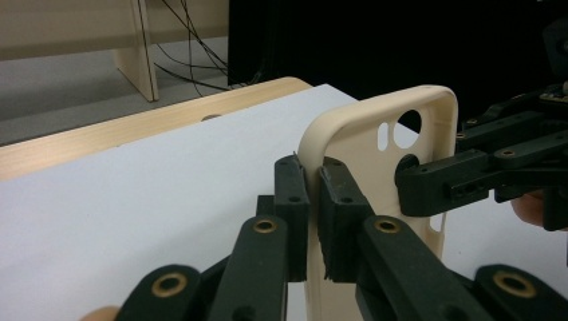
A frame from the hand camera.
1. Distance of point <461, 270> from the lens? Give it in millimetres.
286 millimetres
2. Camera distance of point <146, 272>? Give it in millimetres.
242 millimetres
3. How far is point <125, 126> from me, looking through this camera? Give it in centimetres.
43.0 centimetres
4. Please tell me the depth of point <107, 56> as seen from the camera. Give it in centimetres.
209.6 centimetres
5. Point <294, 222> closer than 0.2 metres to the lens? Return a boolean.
true
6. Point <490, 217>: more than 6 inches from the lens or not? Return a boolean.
true
